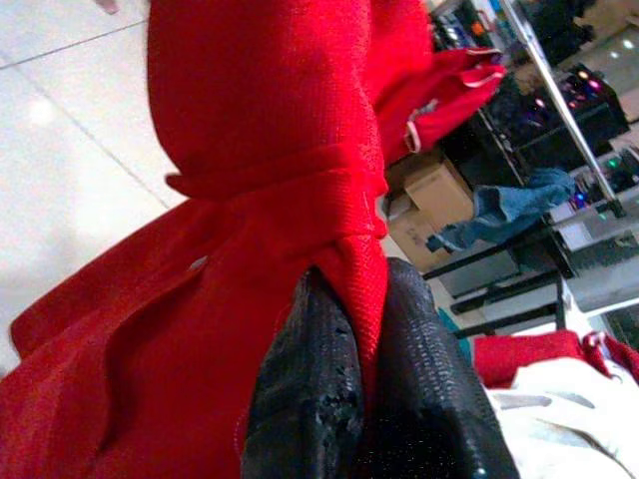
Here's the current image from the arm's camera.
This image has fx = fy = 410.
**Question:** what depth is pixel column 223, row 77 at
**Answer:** 9.9 cm

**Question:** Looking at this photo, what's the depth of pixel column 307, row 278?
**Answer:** 7.2 cm

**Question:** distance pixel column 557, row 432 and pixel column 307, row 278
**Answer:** 44.8 cm

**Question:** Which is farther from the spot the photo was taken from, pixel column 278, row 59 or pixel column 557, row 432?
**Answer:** pixel column 557, row 432

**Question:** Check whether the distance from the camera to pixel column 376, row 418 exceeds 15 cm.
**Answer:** no

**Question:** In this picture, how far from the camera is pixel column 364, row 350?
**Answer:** 6.5 cm

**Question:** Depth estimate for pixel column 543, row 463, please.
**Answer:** 39.5 cm

